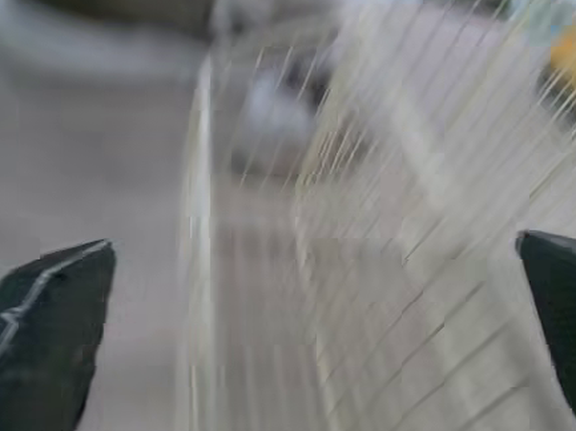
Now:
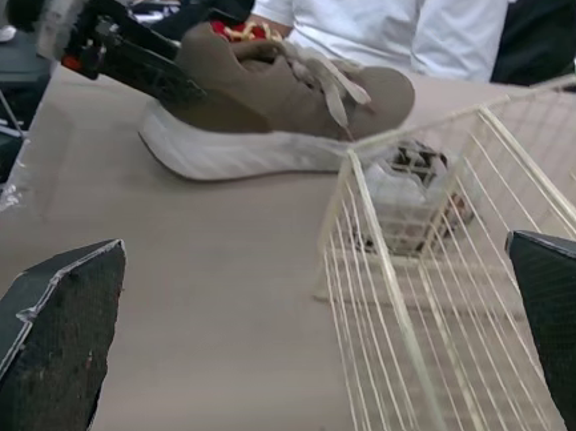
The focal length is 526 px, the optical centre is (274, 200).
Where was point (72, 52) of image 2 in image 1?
moved
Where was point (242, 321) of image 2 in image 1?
hidden
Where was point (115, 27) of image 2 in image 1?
moved
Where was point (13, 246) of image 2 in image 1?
out of view
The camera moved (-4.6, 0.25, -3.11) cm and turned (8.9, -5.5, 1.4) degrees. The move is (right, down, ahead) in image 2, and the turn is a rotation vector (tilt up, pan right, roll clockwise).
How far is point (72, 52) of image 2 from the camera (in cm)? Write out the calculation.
In image 1: it moved, so can't triangulate
Depth ≈ 36.9 cm
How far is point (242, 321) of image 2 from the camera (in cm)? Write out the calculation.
In image 1: hidden, so can't triangulate
Depth ≈ 29.0 cm
